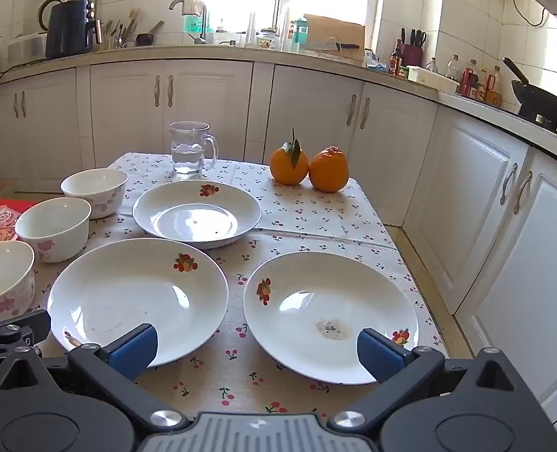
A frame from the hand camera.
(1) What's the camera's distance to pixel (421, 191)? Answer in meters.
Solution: The camera depth at pixel (421, 191) is 1.40 m.
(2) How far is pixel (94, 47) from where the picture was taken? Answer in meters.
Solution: In this image, the depth of pixel (94, 47) is roughly 1.18 m.
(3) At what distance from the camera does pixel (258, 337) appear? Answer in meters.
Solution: The distance between the camera and pixel (258, 337) comes out to 0.25 m.
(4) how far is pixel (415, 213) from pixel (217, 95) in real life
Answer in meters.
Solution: The straight-line distance between pixel (217, 95) and pixel (415, 213) is 1.07 m.
